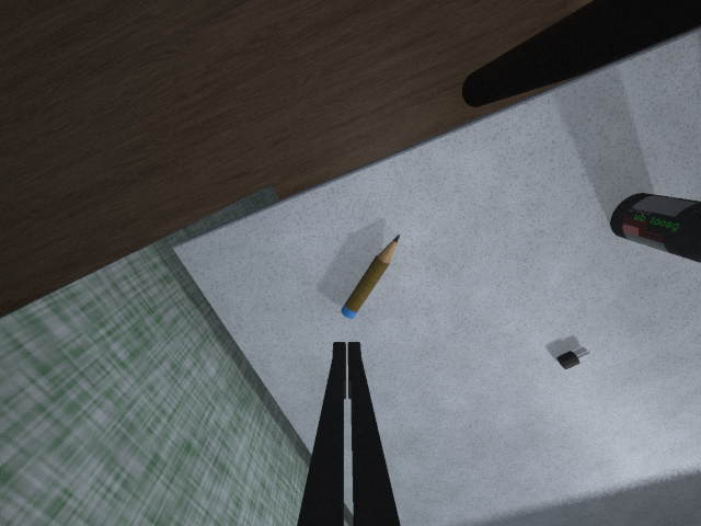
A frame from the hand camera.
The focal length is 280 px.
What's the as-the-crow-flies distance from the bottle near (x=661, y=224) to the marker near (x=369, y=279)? 26.9 centimeters
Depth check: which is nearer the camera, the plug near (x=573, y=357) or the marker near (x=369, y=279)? the marker
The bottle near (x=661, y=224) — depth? 25.3 centimeters
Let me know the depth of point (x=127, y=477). 22.1 centimeters
